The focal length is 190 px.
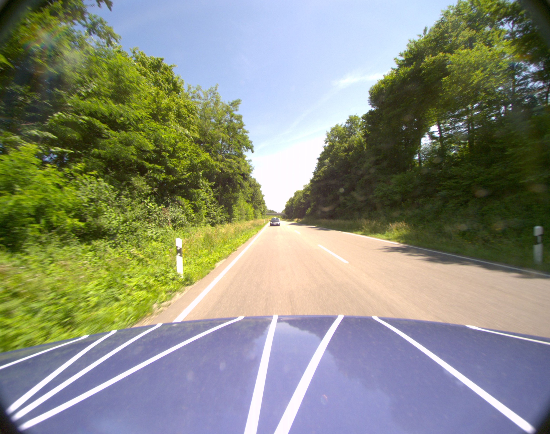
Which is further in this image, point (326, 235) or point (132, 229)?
point (326, 235)

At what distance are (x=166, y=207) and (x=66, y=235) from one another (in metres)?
6.63

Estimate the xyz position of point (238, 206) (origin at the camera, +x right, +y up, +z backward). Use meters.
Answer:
(-6.85, 2.21, -35.06)

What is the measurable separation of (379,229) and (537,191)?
7.89m

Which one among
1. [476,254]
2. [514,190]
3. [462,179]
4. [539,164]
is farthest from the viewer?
[462,179]

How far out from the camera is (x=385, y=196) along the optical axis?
2039 centimetres

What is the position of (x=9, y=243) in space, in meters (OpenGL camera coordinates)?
(-6.35, -0.58, -4.59)

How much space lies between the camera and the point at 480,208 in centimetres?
1112

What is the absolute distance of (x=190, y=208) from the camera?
14203 mm

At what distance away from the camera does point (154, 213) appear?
9.49 m

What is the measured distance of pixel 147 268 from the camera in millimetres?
6323

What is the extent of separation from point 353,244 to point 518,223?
22.3 feet

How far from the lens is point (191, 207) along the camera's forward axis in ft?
47.6

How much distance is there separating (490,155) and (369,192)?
1458 centimetres

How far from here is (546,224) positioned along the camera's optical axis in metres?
7.64

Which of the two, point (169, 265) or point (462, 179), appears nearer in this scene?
point (169, 265)

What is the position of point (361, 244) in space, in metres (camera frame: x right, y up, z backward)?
(4.62, -1.38, -10.42)

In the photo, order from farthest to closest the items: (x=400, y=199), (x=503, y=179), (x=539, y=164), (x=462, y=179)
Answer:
(x=400, y=199) > (x=462, y=179) > (x=503, y=179) > (x=539, y=164)

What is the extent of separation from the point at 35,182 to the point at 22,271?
2818 mm

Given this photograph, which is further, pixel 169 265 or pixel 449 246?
pixel 449 246

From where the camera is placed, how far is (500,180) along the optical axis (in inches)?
417

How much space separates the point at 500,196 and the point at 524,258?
7.54 metres

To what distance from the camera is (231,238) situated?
47.2 ft
